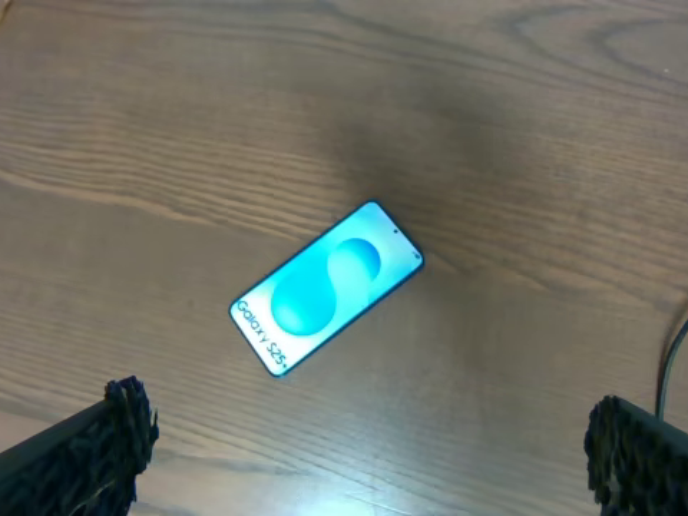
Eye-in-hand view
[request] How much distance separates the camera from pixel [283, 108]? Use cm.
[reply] Roughly 45.0 cm.
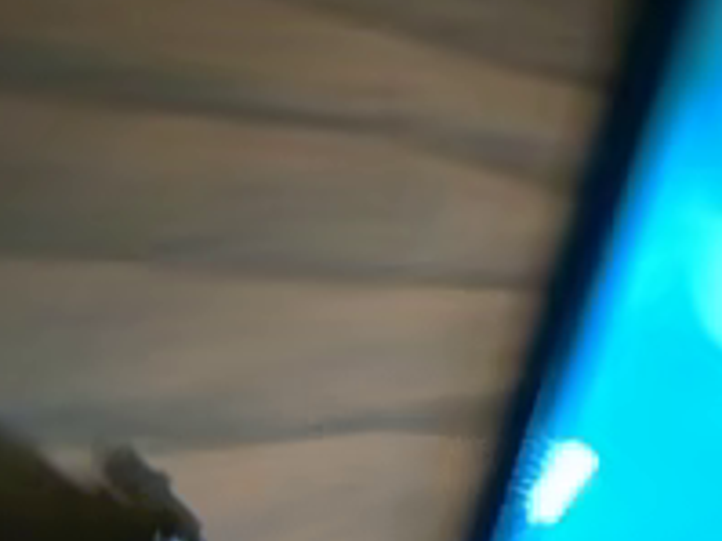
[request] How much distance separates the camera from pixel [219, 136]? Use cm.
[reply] Roughly 8.7 cm.
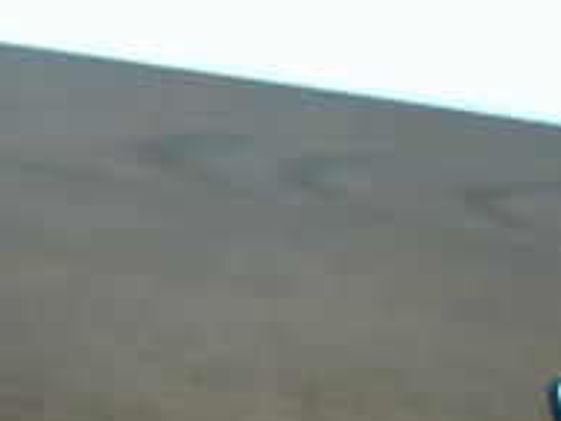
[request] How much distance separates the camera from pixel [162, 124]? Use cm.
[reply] Roughly 59.8 cm.
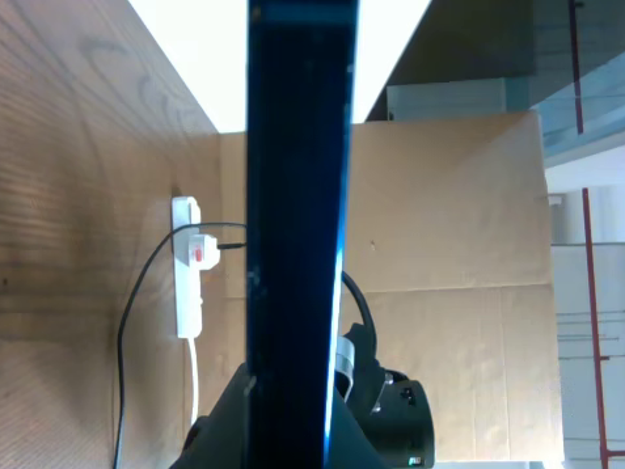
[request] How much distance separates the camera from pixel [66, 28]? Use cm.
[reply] Roughly 33.0 cm.
